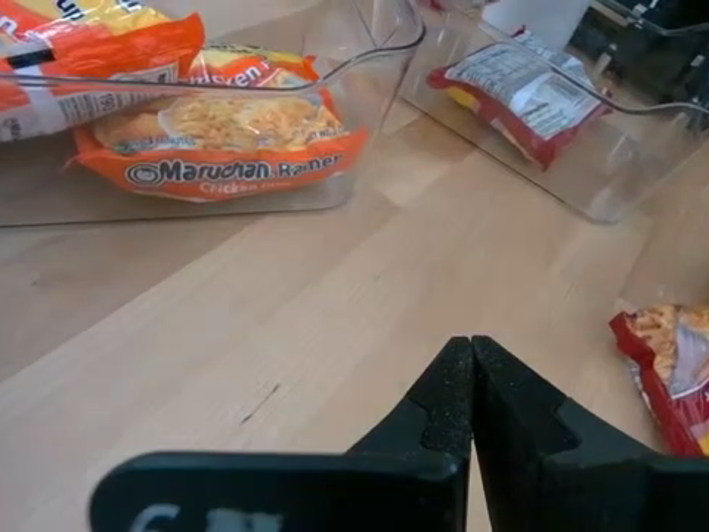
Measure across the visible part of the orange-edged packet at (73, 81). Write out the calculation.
Actual size ≈ 3.2 cm
Opposite edges: (67, 42), (80, 123)
Size in the image = sqrt((80 - 67)^2 + (123 - 42)^2) = 82 px
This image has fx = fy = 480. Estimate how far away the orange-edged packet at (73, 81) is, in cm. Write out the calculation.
Distance from the camera = focal length * actual size / size in the image = 480 * 3.2 / 82 = 18.7 cm
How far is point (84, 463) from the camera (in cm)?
17.4
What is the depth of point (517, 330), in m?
0.27
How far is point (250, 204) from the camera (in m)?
0.26
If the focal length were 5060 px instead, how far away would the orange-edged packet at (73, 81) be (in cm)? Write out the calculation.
Distance from the camera = focal length * actual size / size in the image = 5060 * 3.2 / 82 = 197.5 cm
